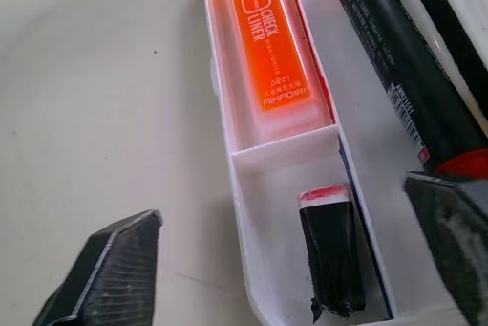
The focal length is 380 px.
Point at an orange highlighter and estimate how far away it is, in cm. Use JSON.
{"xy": [277, 63], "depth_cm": 13.7}
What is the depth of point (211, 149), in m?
0.151
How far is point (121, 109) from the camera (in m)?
0.171
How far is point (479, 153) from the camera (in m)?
0.105
